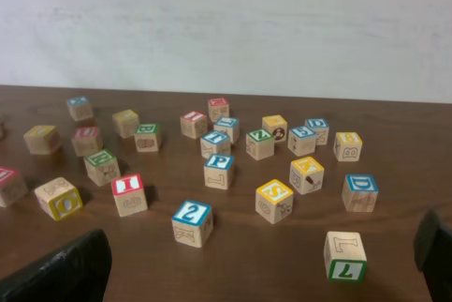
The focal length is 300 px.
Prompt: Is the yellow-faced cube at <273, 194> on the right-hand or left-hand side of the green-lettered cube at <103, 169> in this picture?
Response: Right.

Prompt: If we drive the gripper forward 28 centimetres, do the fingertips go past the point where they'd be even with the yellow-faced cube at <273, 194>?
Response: Yes.

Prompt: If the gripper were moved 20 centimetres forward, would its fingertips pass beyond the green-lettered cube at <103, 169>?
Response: No.

